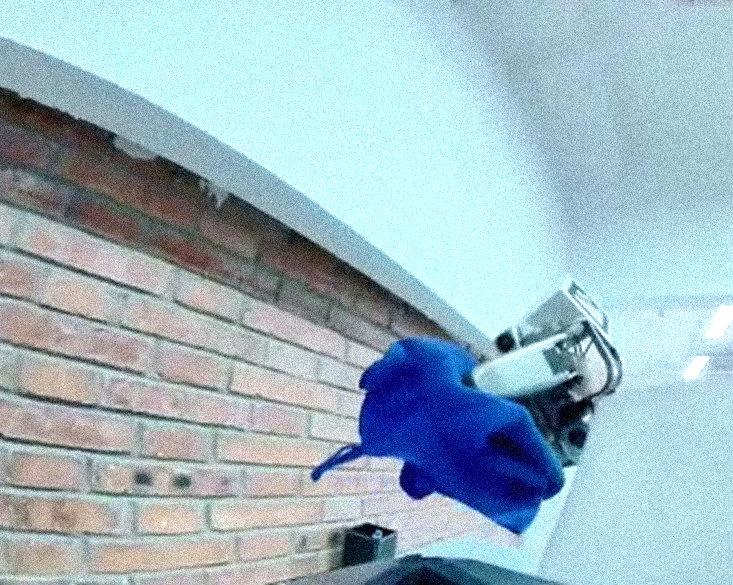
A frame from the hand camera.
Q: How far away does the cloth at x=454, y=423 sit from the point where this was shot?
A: 14.0 cm from the camera.
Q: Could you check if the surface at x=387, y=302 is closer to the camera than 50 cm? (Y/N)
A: N
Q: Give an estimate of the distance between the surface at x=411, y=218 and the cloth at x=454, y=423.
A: Roughly 65.8 cm.
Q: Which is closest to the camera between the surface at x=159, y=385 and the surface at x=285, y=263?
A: The surface at x=159, y=385, by the look of it.
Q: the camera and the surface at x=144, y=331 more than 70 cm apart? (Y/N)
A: N
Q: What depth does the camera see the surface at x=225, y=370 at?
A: Approximately 52.9 cm.
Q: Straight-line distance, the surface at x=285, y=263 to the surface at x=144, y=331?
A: About 28.9 cm.
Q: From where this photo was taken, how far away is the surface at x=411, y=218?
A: About 75.4 cm from the camera.
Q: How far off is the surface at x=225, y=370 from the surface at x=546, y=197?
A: ~197.8 cm
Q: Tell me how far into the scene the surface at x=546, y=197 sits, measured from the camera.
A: About 182.8 cm.
